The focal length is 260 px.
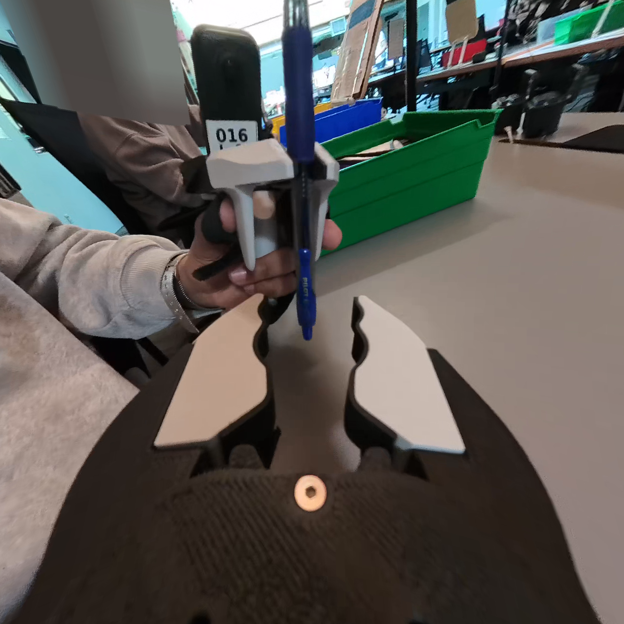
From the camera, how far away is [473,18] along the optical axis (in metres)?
1.826

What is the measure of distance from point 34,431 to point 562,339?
399 mm

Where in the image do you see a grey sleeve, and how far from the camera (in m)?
(94,270), 0.282 m

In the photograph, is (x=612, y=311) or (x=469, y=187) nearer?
(x=612, y=311)

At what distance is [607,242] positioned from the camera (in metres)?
0.248

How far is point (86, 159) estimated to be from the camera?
0.804 meters

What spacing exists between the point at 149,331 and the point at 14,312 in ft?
0.375

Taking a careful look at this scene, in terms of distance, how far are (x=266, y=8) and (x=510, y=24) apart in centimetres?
427.4

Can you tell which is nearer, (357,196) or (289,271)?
(289,271)

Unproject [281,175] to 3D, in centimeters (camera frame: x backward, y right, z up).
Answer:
(-9.9, -1.1, 5.2)

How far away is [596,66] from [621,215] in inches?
72.43

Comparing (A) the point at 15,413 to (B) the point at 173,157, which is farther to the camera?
(B) the point at 173,157

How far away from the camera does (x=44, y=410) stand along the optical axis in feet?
0.708

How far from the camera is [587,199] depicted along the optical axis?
1.009 feet

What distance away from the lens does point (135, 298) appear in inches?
10.54

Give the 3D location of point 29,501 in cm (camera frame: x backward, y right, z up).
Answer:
(-16.4, -17.7, -11.9)

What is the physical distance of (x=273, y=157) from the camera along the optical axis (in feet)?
0.325

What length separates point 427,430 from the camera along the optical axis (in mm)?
66
